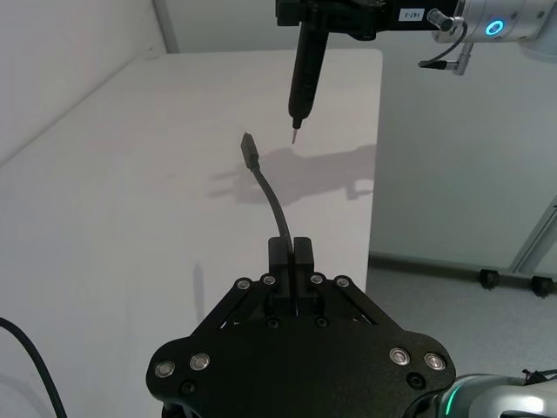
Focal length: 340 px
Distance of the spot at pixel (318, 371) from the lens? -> ~10.0 cm
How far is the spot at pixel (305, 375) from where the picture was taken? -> ~9.9 cm
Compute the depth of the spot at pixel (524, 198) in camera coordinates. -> ~97.0 cm
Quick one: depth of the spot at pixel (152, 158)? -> ~50.3 cm
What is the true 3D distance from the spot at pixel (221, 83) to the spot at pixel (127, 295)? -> ~53.5 cm
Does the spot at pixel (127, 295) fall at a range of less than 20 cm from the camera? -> No
